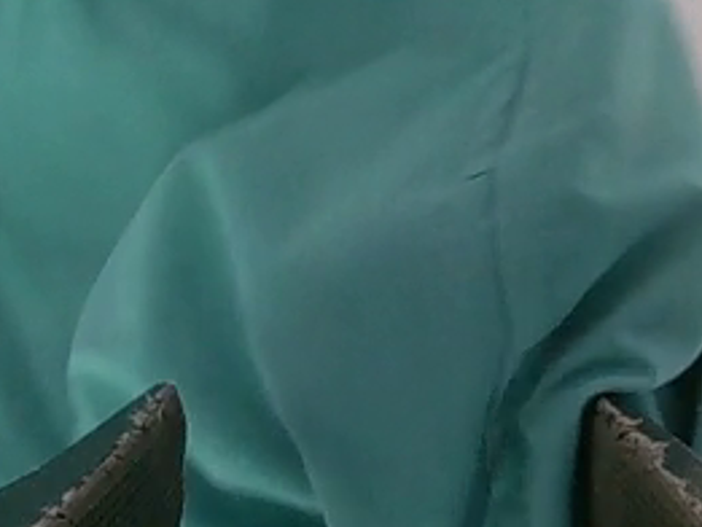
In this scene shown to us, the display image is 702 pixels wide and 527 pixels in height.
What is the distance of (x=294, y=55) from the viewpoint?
28.0 cm

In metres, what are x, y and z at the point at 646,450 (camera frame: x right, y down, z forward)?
(0.036, 0.023, 0.124)

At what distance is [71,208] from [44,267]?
0.064 feet

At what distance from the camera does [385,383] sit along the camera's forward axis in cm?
17.1

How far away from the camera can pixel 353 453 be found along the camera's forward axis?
172 millimetres

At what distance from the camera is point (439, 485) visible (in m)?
0.169

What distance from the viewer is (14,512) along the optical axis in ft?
0.334

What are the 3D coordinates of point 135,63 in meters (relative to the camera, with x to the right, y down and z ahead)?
(-0.059, -0.055, 0.285)

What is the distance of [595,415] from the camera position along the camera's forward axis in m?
0.148

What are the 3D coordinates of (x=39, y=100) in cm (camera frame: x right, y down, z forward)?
(-8.7, -4.6, 29.2)

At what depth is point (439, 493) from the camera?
16.9cm

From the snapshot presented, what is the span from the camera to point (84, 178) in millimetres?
292

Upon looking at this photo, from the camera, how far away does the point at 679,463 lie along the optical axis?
0.117 metres
